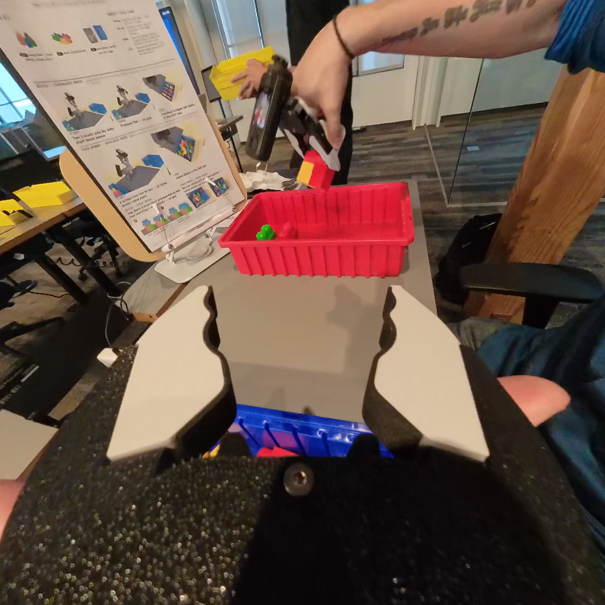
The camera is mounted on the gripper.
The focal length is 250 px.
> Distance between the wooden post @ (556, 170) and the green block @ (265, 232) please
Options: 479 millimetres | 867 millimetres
867 millimetres
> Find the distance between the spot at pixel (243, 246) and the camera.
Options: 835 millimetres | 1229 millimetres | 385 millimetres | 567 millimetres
567 millimetres
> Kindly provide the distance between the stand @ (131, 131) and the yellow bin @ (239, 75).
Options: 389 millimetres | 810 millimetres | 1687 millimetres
810 millimetres
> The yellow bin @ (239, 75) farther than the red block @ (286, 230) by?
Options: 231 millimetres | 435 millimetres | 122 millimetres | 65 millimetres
435 millimetres
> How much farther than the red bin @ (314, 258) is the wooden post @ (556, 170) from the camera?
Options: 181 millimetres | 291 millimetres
181 millimetres
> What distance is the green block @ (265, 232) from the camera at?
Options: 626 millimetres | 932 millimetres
626 millimetres
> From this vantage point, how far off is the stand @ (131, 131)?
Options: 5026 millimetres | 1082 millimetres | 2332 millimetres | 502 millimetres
502 millimetres
